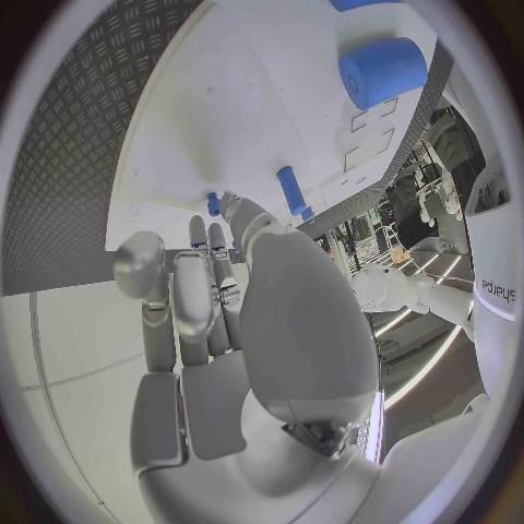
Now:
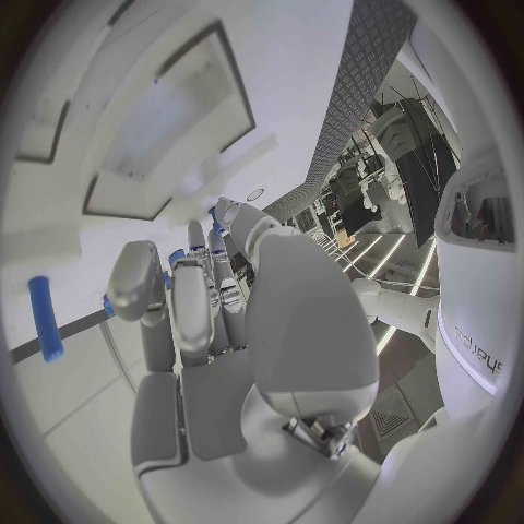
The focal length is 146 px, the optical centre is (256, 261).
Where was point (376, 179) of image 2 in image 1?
[433, 190]
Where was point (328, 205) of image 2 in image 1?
[384, 216]
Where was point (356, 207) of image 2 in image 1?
[413, 220]
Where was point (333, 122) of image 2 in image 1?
[403, 143]
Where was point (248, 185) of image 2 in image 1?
[361, 172]
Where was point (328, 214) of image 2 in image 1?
[383, 225]
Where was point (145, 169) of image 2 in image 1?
[360, 150]
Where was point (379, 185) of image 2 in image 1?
[436, 196]
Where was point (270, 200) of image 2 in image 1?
[361, 188]
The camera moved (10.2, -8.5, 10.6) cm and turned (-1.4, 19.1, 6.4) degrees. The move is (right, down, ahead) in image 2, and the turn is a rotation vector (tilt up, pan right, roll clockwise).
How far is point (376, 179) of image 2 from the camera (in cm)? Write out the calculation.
Match in image 1: (433, 190)
Lens distortion: too large to triangulate
Depth ≈ 176.1 cm
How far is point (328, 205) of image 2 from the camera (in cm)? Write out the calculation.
Match in image 1: (384, 216)
Lens distortion: too large to triangulate
Depth ≈ 283.1 cm
